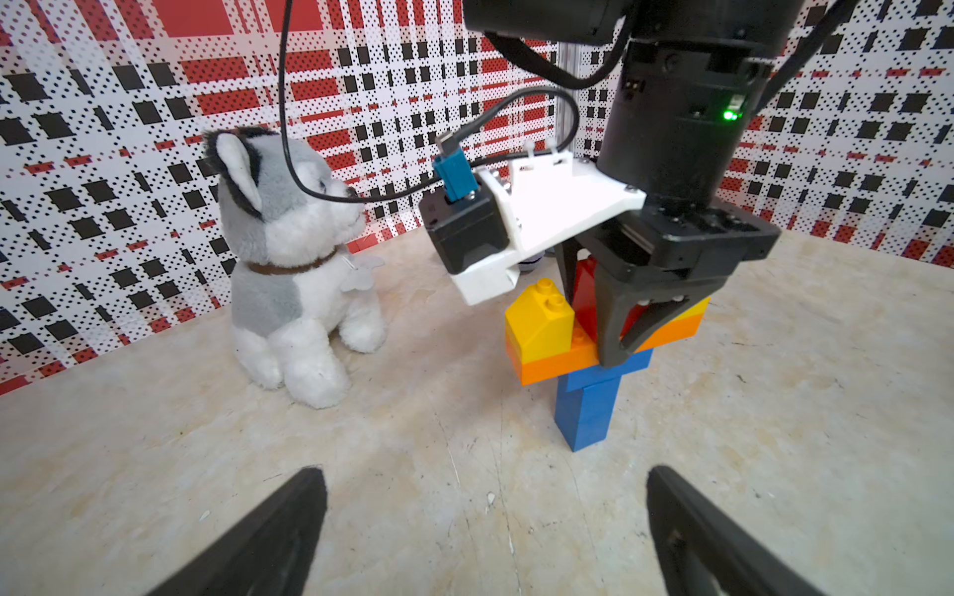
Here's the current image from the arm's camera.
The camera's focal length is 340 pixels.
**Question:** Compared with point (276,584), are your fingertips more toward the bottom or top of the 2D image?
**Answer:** The fingertips are closer to the top edge than point (276,584).

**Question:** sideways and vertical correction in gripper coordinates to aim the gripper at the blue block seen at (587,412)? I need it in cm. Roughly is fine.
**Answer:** Aligning the claw with the blue block seen at (587,412) in the end effector's frame takes 8 cm to the right and 10 cm down.

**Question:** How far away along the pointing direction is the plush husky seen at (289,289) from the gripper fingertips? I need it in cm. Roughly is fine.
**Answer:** That'd be 21 cm.

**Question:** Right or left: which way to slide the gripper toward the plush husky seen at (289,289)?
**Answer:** left

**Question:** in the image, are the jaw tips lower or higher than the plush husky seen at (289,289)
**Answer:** In the image, the jaw tips appear lower than the plush husky seen at (289,289).

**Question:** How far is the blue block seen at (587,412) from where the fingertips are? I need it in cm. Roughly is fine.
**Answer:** About 18 cm from the blue block seen at (587,412).

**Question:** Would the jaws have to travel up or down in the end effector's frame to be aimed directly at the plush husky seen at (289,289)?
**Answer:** In the gripper's own frame, the vertical direction toward the plush husky seen at (289,289) is down.

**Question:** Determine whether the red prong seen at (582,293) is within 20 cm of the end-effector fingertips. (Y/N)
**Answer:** Y

